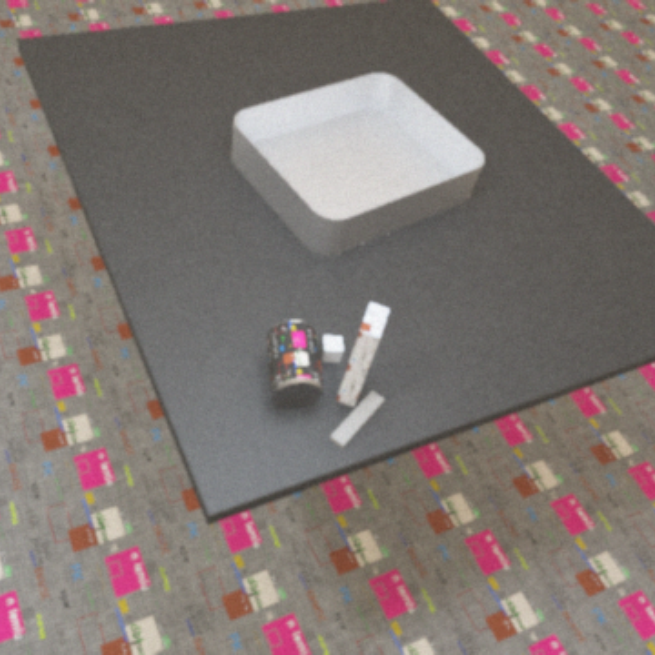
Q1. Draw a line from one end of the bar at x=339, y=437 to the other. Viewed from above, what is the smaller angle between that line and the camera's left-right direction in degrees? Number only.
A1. 53

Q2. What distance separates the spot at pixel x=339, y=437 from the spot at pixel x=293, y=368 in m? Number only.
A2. 0.119

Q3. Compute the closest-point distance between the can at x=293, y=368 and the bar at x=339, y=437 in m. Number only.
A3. 0.048

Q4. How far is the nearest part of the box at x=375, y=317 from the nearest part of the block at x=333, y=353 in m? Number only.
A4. 0.021

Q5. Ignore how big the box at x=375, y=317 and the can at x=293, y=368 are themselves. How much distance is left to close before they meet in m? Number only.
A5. 0.026

